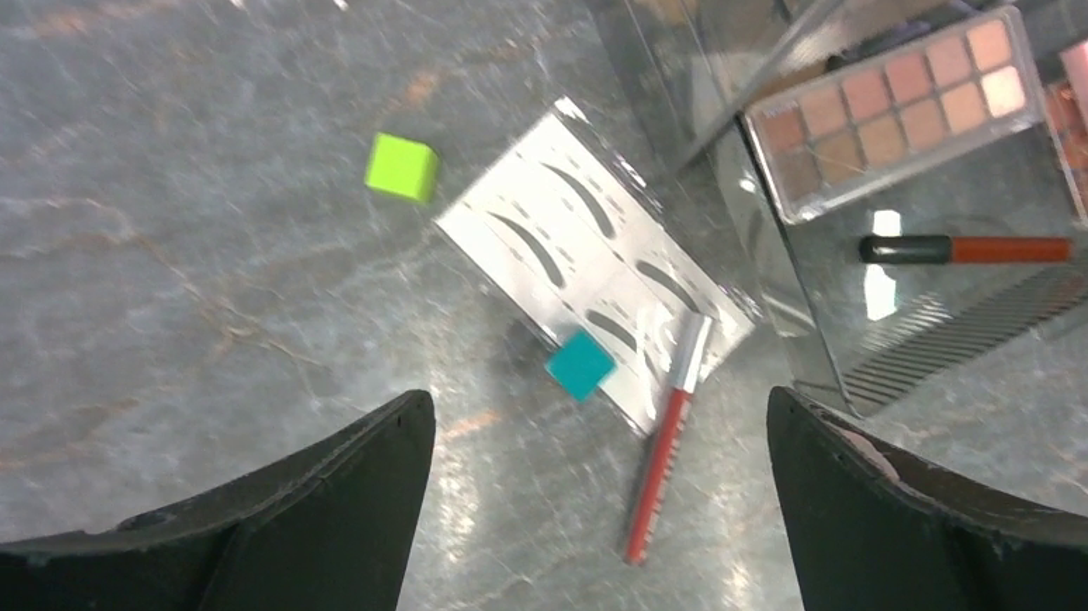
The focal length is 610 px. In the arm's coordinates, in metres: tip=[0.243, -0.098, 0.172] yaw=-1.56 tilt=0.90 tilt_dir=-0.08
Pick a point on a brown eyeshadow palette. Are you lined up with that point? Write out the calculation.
Brown eyeshadow palette: at (894, 114)
Where the gripper would land if lowered straight down: (565, 372)
Gap right in the picture: about 0.140 m
Gap up in the picture: about 0.112 m
Picture right, in the arm's axes = (cos(yaw), sin(yaw)) = (cos(-1.56), sin(-1.56)) = (0.011, -1.000)
Picture up, in the arm's axes = (-sin(yaw), cos(yaw)) = (1.000, 0.011)
Move = gap right * picture right + gap up * picture up = 0.140 * (0.011, -1.000) + 0.112 * (1.000, 0.011) = (0.114, -0.139) m
Goal = tip + move = (0.243, -0.098) + (0.114, -0.139) = (0.357, -0.237) m
Length of the move = sqrt(0.114^2 + (-0.139)^2) = 0.180 m
Lined up (within 0.02 m)? 0.180 >= 0.02, so no
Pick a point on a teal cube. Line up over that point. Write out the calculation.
Teal cube: at (579, 365)
Where the gripper would land if lowered straight down: (565, 372)
Gap right in the picture: about 0.007 m
Gap up in the picture: about 0.003 m
Picture right, in the arm's axes = (cos(yaw), sin(yaw)) = (cos(-1.56), sin(-1.56)) = (0.011, -1.000)
Picture up, in the arm's axes = (-sin(yaw), cos(yaw)) = (1.000, 0.011)
Move = gap right * picture right + gap up * picture up = 0.007 * (0.011, -1.000) + 0.003 * (1.000, 0.011) = (0.003, -0.007) m
Goal = tip + move = (0.243, -0.098) + (0.003, -0.007) = (0.246, -0.105) m
Length of the move = sqrt(0.003^2 + (-0.007)^2) = 0.008 m
Lined up before the move (within 0.02 m)? 0.008 < 0.02, so yes
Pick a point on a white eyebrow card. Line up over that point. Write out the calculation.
White eyebrow card: at (564, 256)
Where the gripper would land if lowered straight down: (565, 372)
Gap right in the picture: about 0.001 m
Gap up in the picture: about 0.058 m
Picture right, in the arm's axes = (cos(yaw), sin(yaw)) = (cos(-1.56), sin(-1.56)) = (0.011, -1.000)
Picture up, in the arm's axes = (-sin(yaw), cos(yaw)) = (1.000, 0.011)
Move = gap right * picture right + gap up * picture up = 0.001 * (0.011, -1.000) + 0.058 * (1.000, 0.011) = (0.058, 0.000) m
Goal = tip + move = (0.243, -0.098) + (0.058, 0.000) = (0.301, -0.098) m
Length of the move = sqrt(0.058^2 + 0.000^2) = 0.058 m
Lined up before the move (within 0.02 m)? 0.058 >= 0.02, so no
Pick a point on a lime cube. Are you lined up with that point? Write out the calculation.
Lime cube: at (401, 169)
Where the gripper would land if lowered straight down: (565, 372)
Gap right in the picture: about -0.075 m
Gap up in the picture: about 0.094 m
Picture right, in the arm's axes = (cos(yaw), sin(yaw)) = (cos(-1.56), sin(-1.56)) = (0.011, -1.000)
Picture up, in the arm's axes = (-sin(yaw), cos(yaw)) = (1.000, 0.011)
Move = gap right * picture right + gap up * picture up = -0.075 * (0.011, -1.000) + 0.094 * (1.000, 0.011) = (0.093, 0.076) m
Goal = tip + move = (0.243, -0.098) + (0.093, 0.076) = (0.336, -0.022) m
Length of the move = sqrt(0.093^2 + 0.076^2) = 0.120 m
Lined up (within 0.02 m)? 0.120 >= 0.02, so no
